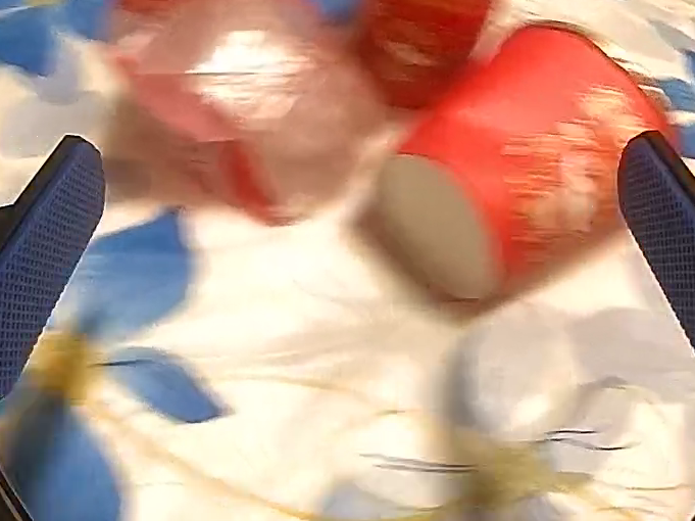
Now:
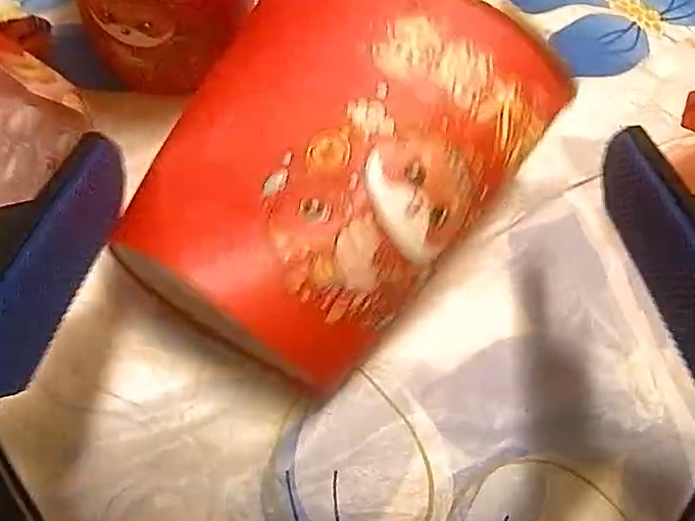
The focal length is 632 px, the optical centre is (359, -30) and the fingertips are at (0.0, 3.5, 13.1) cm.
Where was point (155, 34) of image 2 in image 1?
[428, 56]
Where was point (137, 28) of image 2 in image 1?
[417, 49]
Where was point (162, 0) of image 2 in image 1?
[445, 34]
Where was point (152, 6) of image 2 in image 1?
[438, 36]
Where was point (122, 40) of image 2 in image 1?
[398, 55]
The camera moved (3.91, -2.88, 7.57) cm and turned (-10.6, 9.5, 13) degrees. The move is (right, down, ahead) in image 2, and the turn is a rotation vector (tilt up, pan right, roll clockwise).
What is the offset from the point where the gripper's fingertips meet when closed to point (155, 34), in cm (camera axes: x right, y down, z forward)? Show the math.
Same point in image 1: (428, 56)
Lens distortion: small
Corrected for the turn = (428, 56) rotated by (10.6, -9.5, -13) degrees = (328, -67)
Shift in x = 328 - 155 = 173 px
Pixels from centre = 328 - 359 = -31 px
Depth = (focal length * move right - pixels from centre * move ahead) / shift = (632 * 3.91 - (-31) * 7.57) / 173 = (2471.12 - (-234.67)) / 173 = 2705.79 / 173 = 15.6 cm
Right of the camera: about -5.3 cm
Down from the camera: about 1.6 cm
From the fingertips = (right, down, depth) - fingertips = (-5.3, 1.6, 15.6) - (0.0, 3.5, 13.1) = (-5.3, -1.9, 2.5) cm
Would closing now pinch that exact spot? no
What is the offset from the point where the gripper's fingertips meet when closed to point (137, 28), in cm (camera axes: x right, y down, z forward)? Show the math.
Same point in image 1: (417, 49)
Lens distortion: small
Corrected for the turn = (417, 49) rotated by (10.6, -9.5, -13) degrees = (315, -71)
Shift in x = 315 - 137 = 178 px
Pixels from centre = 315 - 359 = -44 px
Depth = (focal length * move right - pixels from centre * move ahead) / shift = (632 * 3.91 - (-44) * 7.57) / 178 = (2471.12 - (-333.08)) / 178 = 2804.2 / 178 = 15.8 cm
Right of the camera: about -5.8 cm
Down from the camera: about 1.5 cm
From the fingertips = (right, down, depth) - fingertips = (-5.8, 1.5, 15.8) - (0.0, 3.5, 13.1) = (-5.8, -2.0, 2.7) cm
Would closing now pinch that exact spot? no
